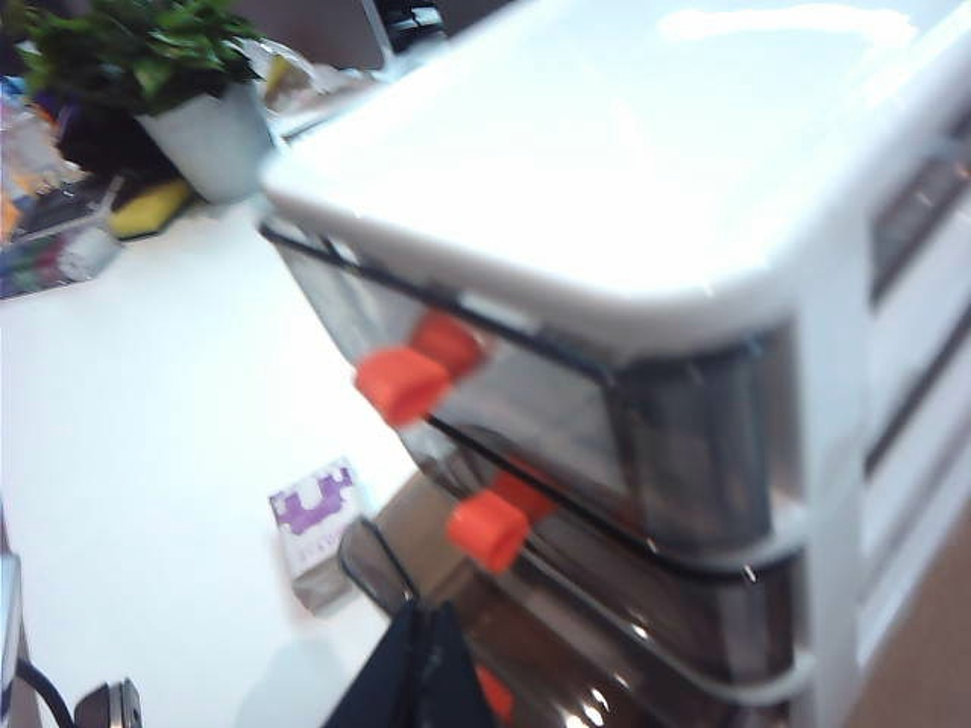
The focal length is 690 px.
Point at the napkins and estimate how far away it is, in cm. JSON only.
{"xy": [314, 525], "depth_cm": 37.9}
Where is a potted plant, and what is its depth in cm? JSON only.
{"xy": [211, 137], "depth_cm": 85.5}
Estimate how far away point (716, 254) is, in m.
0.090
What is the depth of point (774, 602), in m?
0.125
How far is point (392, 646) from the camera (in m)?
0.087
